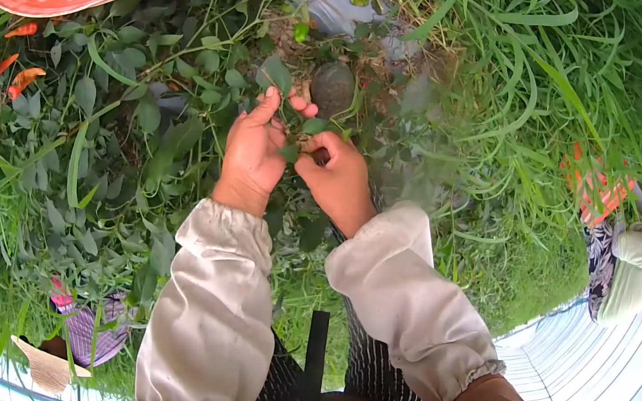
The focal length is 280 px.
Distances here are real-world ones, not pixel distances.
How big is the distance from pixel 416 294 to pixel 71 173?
37.0 cm

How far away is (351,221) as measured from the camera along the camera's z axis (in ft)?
1.022

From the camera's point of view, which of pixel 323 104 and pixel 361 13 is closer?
pixel 361 13

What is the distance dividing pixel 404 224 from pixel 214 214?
0.664 feet

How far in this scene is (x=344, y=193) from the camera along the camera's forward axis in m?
0.309

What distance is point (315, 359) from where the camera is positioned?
1.269 feet

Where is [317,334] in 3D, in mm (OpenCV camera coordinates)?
(-3, 223, 421)

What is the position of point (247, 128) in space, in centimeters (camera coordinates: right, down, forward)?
(-8.0, -7.9, 28.8)

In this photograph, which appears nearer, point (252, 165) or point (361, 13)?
point (252, 165)

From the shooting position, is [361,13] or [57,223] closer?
[57,223]

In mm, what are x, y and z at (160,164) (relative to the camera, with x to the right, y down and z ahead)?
(-188, -45, 283)

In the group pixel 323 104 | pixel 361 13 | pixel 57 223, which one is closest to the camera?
pixel 57 223

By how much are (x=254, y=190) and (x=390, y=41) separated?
439mm

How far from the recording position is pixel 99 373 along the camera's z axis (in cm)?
90.1

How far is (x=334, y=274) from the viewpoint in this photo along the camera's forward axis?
338 mm

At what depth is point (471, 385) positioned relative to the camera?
0.201 m

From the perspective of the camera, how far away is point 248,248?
280 mm

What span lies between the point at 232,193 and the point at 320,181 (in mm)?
99

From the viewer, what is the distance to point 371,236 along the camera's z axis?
0.937 feet

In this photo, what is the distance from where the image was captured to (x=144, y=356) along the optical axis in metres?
0.199

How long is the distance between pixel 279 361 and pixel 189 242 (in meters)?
0.307

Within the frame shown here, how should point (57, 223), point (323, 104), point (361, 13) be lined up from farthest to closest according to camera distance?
point (323, 104)
point (361, 13)
point (57, 223)

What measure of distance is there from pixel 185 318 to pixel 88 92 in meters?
0.291
